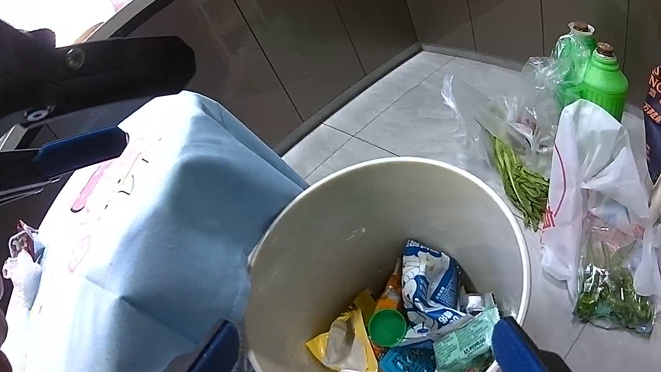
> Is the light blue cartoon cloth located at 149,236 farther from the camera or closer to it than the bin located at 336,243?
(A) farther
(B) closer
B
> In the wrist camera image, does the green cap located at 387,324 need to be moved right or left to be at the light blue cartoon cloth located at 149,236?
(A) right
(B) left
B
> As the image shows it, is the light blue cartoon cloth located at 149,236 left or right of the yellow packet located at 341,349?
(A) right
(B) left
B
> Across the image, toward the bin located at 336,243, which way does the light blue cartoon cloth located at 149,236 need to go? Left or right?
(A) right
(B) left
A
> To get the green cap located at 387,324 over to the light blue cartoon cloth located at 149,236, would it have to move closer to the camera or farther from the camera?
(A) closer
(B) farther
A
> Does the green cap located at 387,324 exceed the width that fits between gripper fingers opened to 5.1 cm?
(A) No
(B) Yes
A
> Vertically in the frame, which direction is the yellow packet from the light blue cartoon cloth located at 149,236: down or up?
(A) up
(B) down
B
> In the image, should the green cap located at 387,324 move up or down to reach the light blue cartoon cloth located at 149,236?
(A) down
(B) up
B
